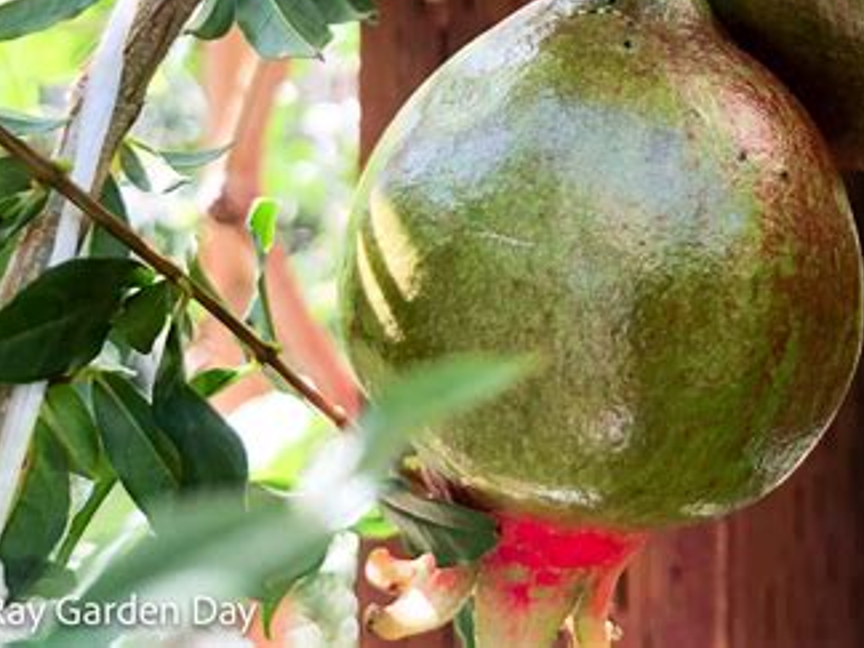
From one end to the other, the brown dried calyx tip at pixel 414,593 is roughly 2.0 centimetres.
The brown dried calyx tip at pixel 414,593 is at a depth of 48.4 centimetres.
